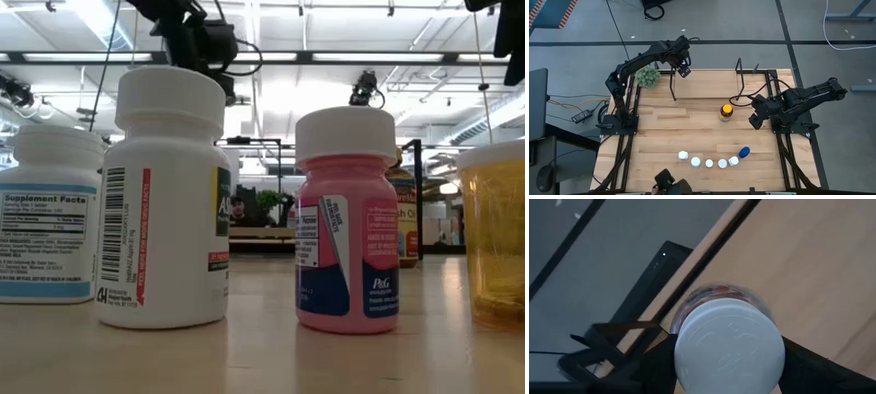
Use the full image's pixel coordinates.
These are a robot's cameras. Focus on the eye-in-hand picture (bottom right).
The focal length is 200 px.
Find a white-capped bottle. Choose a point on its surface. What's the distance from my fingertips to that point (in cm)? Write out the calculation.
Where the fingertips would meet: pixel (728, 346), depth: about 11.0 cm
White-capped bottle: pixel (728, 353), depth: about 8.7 cm
Ahead = object depth - fingertip depth = 8.7 - 11.0 = -2.3 cm
Right of the fingertips: about -0.2 cm
Down from the fingertips: about -0.1 cm
Total distance = sqrt(ahead^2 + right^2 + down^2) = sqrt((-2.3)^2 + (-0.2)^2 + (-0.1)^2) = 2.3 cm
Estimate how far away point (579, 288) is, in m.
1.257
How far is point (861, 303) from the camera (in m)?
0.236
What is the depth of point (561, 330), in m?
1.264
